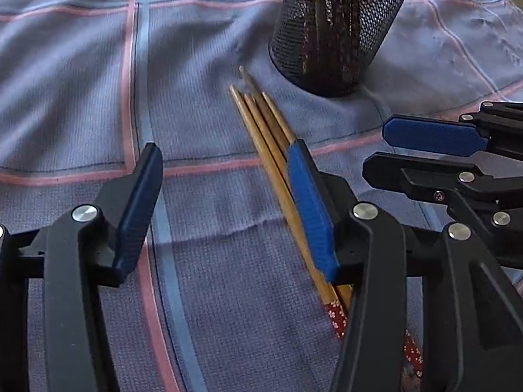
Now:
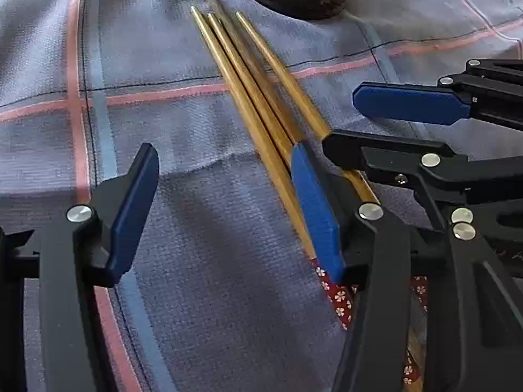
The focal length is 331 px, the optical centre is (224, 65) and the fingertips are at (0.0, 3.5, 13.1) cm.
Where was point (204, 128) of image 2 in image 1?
[242, 197]
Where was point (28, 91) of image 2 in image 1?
[87, 159]
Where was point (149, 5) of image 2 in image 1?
[192, 82]
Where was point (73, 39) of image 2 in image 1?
[126, 112]
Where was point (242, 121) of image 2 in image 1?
[272, 192]
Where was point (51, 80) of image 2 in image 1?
[109, 151]
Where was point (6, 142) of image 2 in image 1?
[68, 203]
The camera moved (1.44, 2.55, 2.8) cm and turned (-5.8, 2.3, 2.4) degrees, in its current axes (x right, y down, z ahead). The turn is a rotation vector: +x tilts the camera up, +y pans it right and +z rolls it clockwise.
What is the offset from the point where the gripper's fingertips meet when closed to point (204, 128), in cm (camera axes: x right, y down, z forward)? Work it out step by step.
Match in image 1: (242, 197)
Lens distortion: too large to triangulate
Depth by eye ≈ 14.7 cm
Right of the camera = (x - centre x) · depth / focal length = (204 - 224) · 14.7 / 331 = -0.9 cm
Down from the camera = (y - centre y) · depth / focal length = (128 - 65) · 14.7 / 331 = 2.8 cm
Offset = (right, down, depth) - fingertips = (-0.9, 2.8, 14.7) - (0.0, 3.5, 13.1) = (-0.9, -0.7, 1.6) cm
If I closed now, would that point be between the fingertips? no
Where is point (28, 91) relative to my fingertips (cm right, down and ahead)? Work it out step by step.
Match in image 1: (87, 159)
Lens distortion: too large to triangulate
Depth by eye ≈ 14.1 cm
Right of the camera ≈ -9.6 cm
Down from the camera ≈ 1.3 cm
Offset = (right, down, depth) - fingertips = (-9.6, 1.3, 14.1) - (0.0, 3.5, 13.1) = (-9.6, -2.2, 1.0) cm
If I closed now, would that point be between the fingertips? no
